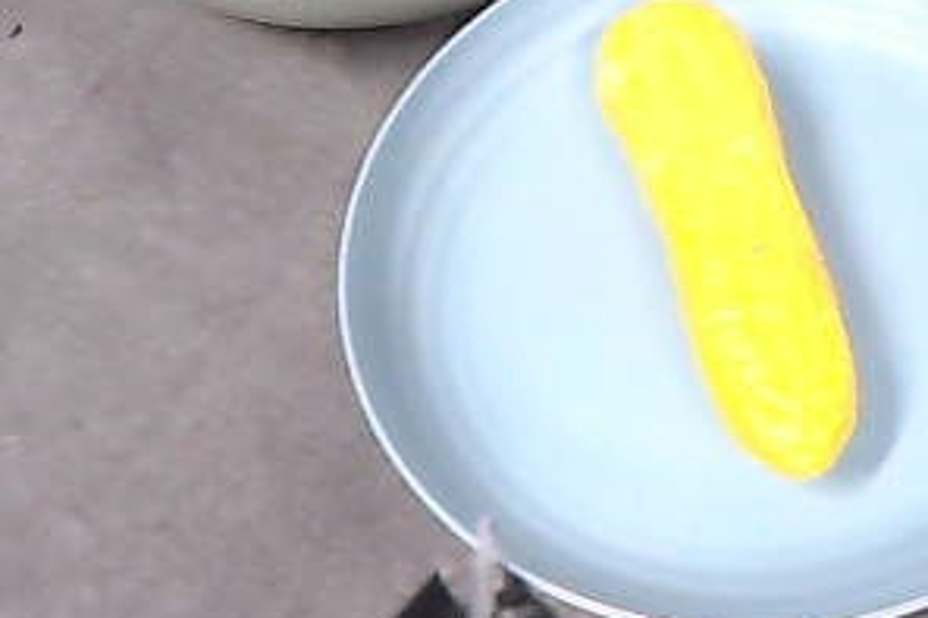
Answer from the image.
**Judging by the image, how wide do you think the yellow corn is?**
~3.3 cm

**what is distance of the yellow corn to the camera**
~34.4 cm

